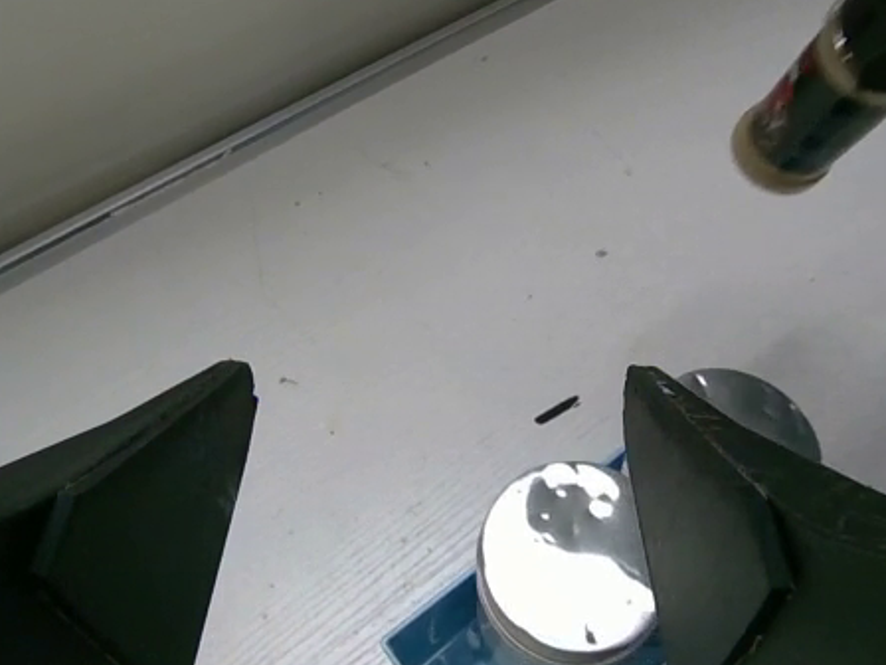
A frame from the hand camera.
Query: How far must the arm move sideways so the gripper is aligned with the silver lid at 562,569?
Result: Right: 3 centimeters.
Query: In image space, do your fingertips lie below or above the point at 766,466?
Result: Above.
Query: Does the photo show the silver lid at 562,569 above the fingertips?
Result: No.
